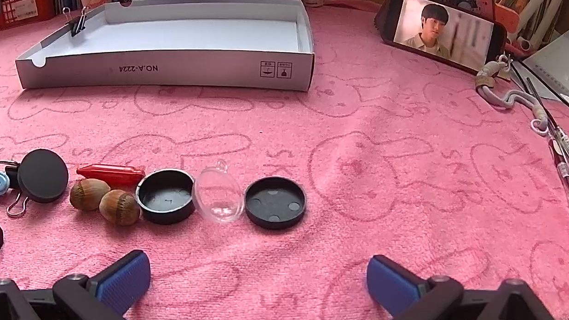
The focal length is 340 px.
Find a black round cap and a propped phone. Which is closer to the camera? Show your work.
Black round cap: pixel (274, 201), depth ≈ 18.9 cm
Propped phone: pixel (425, 26), depth ≈ 38.2 cm
Compare the depths: 18.9 < 38.2
Closer: black round cap
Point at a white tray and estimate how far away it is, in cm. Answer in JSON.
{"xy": [231, 37], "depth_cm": 39.1}
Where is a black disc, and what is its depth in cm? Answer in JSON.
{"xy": [41, 172], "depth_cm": 17.7}
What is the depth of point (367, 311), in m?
0.141
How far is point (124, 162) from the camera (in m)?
0.215
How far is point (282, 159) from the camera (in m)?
0.222
